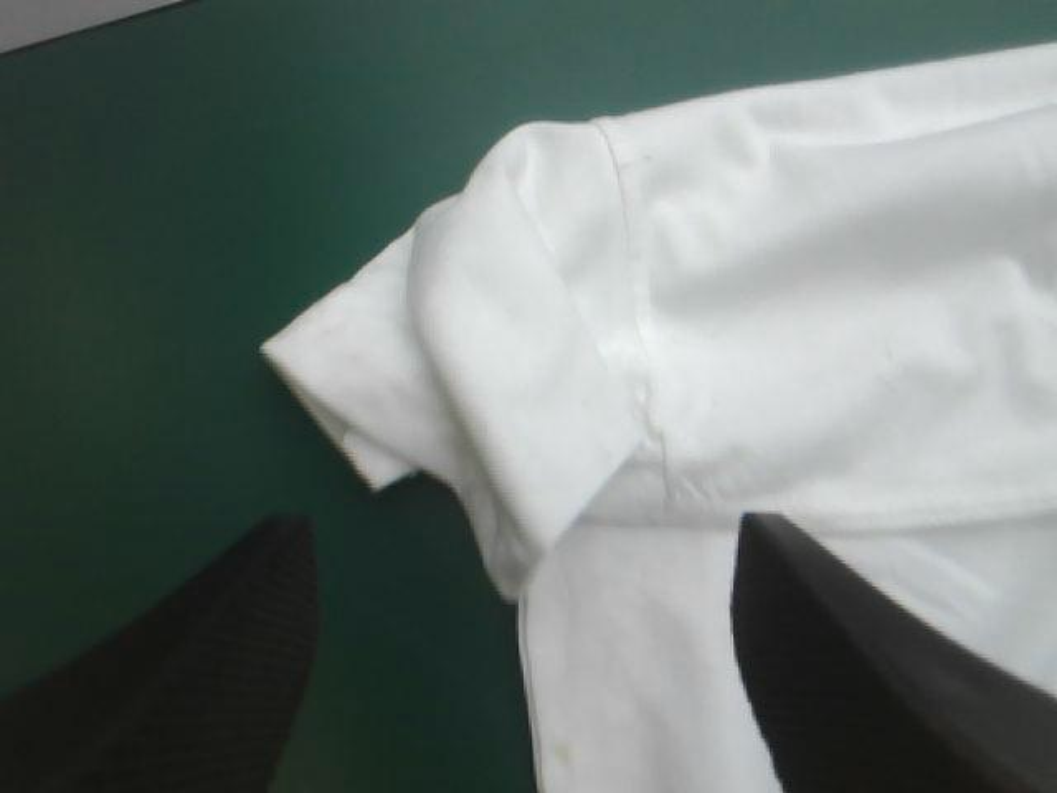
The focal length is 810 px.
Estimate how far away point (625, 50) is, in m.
0.28
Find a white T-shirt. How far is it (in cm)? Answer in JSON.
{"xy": [687, 314], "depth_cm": 25.2}
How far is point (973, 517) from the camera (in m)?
0.24
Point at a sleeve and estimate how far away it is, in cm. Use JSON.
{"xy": [453, 364], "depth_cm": 22.0}
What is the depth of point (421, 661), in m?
0.23
